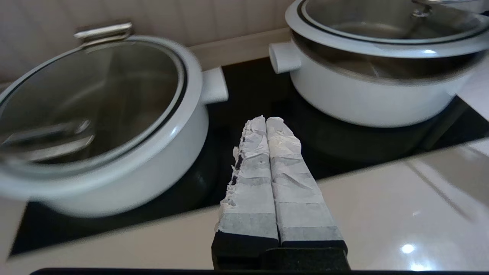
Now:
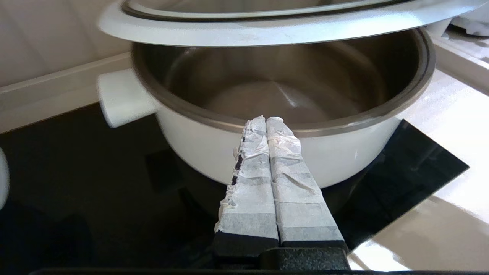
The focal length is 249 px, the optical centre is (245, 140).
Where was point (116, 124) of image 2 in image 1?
[279, 72]
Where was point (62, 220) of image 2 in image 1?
[238, 120]
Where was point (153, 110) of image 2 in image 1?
[300, 65]
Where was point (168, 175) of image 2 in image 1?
[296, 108]
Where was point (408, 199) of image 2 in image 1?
[454, 145]
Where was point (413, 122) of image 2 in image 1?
[476, 102]
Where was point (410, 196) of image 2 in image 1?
[456, 143]
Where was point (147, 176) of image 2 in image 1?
[283, 106]
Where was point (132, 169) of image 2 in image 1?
[274, 102]
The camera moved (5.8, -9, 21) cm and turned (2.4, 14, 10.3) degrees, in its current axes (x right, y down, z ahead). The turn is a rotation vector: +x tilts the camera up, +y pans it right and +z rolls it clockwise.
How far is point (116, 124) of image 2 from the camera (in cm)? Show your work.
Same point in image 1: (279, 72)
Lens distortion: small
Corrected for the turn = (279, 72) rotated by (-2.4, -14, -10.3) degrees = (206, 83)
Shift in x = 206 - 116 = 90 px
Pixels from centre = 206 - 245 = -39 px
Depth = (focal length * move right - pixels from centre * move ahead) / shift = (249 * 5.8 - (-39) * 21) / 90 = (1444.2 - (-819)) / 90 = 2263.2 / 90 = 25.1 cm
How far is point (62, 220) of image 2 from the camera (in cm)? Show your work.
Same point in image 1: (238, 120)
Lens distortion: small
Corrected for the turn = (238, 120) rotated by (-2.4, -14, -10.3) degrees = (173, 137)
Shift in x = 173 - 62 = 111 px
Pixels from centre = 173 - 245 = -72 px
Depth = (focal length * move right - pixels from centre * move ahead) / shift = (249 * 5.8 - (-72) * 21) / 111 = (1444.2 - (-1512)) / 111 = 2956.2 / 111 = 26.6 cm
